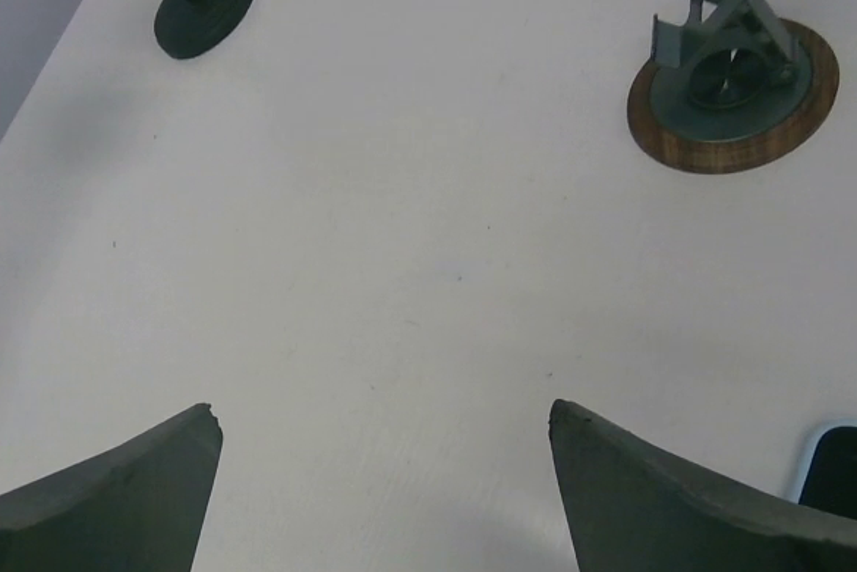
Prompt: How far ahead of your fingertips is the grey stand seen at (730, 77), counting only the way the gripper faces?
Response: around 20.4 centimeters

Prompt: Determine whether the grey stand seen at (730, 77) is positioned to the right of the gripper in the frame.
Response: yep

